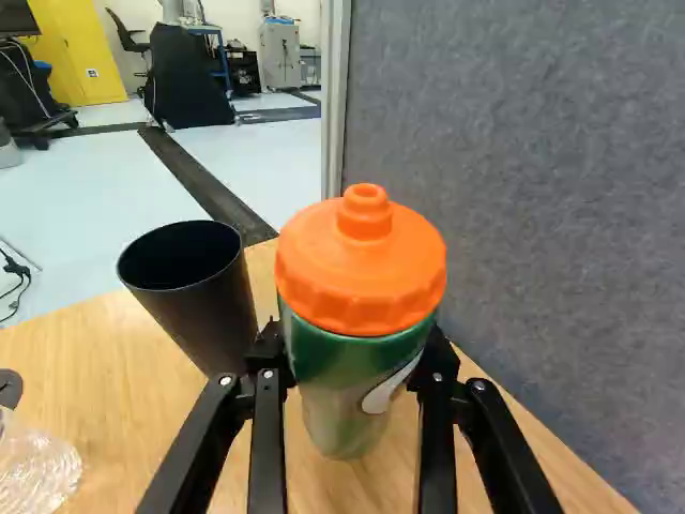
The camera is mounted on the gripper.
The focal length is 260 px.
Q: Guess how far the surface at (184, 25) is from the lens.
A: 385 cm
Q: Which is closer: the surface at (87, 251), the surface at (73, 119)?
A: the surface at (87, 251)
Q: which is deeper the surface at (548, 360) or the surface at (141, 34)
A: the surface at (141, 34)
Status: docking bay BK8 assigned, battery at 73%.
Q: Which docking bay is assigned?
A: Bay BK8
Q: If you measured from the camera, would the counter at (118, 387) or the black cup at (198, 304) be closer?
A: the black cup
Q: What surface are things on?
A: A light wooden tabletop
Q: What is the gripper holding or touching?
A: The gripper's fingers are around a green bottle with an orange lid.
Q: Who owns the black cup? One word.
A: Unknown
